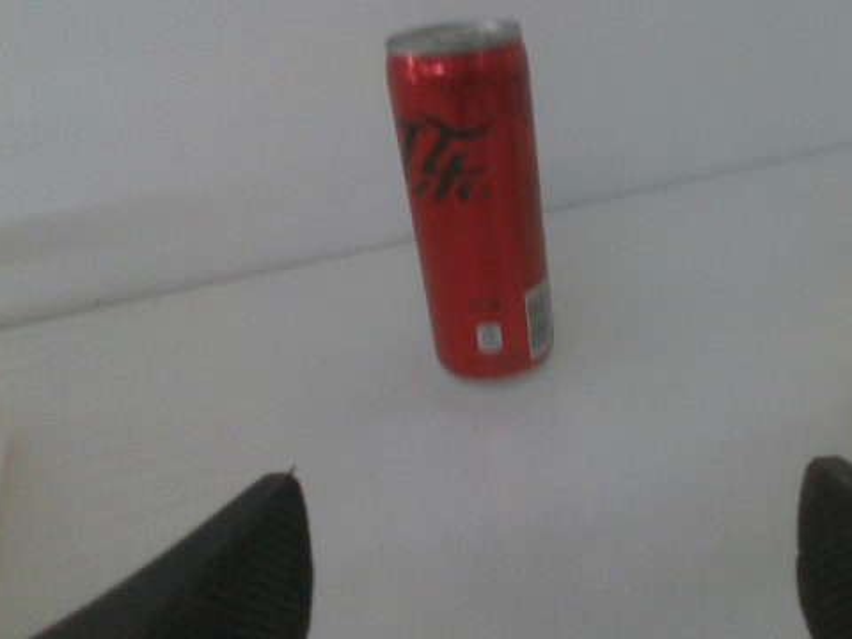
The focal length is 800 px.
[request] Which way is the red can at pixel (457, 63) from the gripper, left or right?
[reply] Left
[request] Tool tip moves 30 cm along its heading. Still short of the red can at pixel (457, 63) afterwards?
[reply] No
